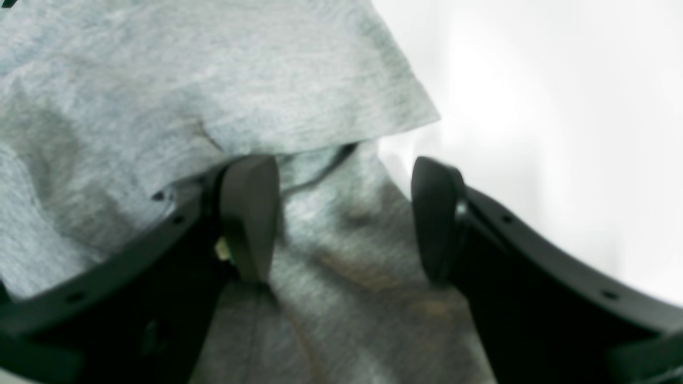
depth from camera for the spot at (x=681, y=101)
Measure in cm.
14.3 centimeters from the camera.
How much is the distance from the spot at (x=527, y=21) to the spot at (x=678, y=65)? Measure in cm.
It's about 7.8 centimeters.
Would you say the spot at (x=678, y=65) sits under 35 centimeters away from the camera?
Yep
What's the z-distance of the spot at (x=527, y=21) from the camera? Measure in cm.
15.7 centimeters.
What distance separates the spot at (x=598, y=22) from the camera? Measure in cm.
It's 15.3 centimeters away.
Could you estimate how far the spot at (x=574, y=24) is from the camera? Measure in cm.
That's 15.4 centimeters.
